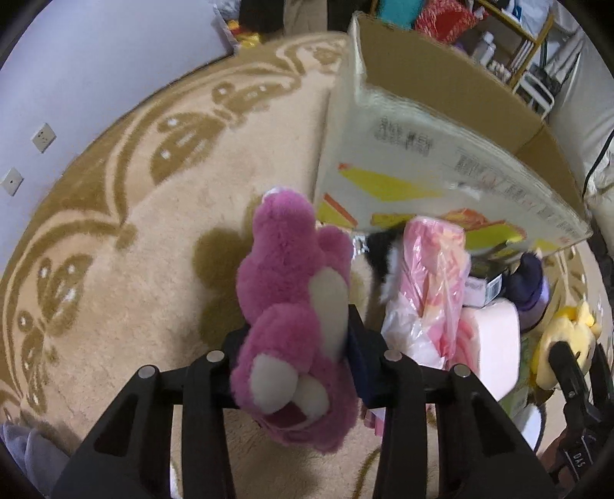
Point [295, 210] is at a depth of 10.0 centimetres.
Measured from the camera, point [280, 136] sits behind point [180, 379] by 13.0 centimetres.
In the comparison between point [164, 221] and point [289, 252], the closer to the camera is point [289, 252].
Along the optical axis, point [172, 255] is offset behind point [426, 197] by 3.3 centimetres.
